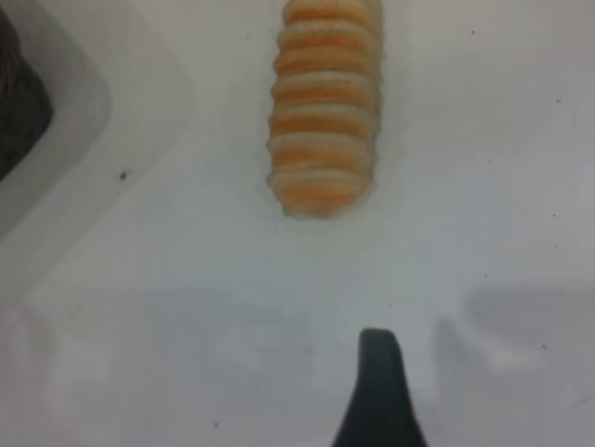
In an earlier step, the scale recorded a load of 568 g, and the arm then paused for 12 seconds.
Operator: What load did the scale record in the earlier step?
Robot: 568 g
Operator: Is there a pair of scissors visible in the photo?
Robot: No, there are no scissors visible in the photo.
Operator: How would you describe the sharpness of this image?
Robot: The image is rather soft and slightly blurred, with little fine detail.
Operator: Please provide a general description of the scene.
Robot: An orange, ridged object resembling a piece of bread rests on a pale surface marked with small dark specks. A dark object is partly visible at the left edge, and a dark, finger-like shape extends into view from the bottom. Soft shadows fall across parts of the surface.
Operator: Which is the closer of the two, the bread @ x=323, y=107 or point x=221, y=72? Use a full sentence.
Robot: Looking at the bread @ x=323, y=107 and point x=221, y=72, the camera sits closer to the bread @ x=323, y=107.
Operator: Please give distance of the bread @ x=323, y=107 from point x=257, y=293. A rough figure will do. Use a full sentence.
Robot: A straight line from the bread @ x=323, y=107 to point x=257, y=293 would be 0.12m long.
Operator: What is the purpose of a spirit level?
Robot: A spirit level is used to check whether a surface is horizontal or vertical.
